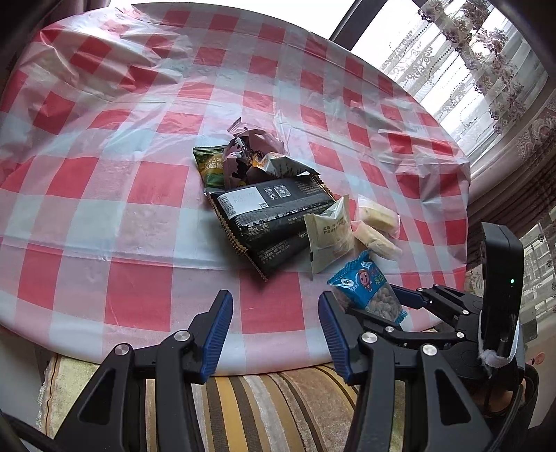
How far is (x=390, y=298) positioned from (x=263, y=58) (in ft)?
1.561

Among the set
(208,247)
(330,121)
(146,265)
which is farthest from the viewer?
(330,121)

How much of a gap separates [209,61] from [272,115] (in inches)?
7.31

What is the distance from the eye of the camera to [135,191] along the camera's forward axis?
0.172 metres

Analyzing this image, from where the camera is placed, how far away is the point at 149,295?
0.464 feet

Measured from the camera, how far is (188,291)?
0.511 ft

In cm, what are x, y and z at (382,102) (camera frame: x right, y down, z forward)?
(28.4, -36.0, 42.1)

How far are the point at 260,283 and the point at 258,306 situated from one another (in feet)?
0.067

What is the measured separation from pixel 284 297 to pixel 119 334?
14.2 cm

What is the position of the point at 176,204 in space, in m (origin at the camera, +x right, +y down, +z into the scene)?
(-0.091, -0.033, 0.183)

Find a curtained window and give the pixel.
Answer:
(469, 63)

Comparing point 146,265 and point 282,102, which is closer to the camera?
point 146,265

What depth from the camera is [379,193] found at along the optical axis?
33.3 cm

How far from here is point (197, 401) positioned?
99mm

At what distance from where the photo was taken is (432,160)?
1.166ft

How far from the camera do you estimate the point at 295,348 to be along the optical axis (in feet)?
0.541

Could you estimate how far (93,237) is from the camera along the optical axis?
0.451 feet

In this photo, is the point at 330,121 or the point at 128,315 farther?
the point at 330,121

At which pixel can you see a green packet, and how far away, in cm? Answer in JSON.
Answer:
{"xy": [210, 167], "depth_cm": 19.9}

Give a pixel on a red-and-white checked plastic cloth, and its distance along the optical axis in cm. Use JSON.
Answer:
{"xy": [104, 174], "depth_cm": 16.4}
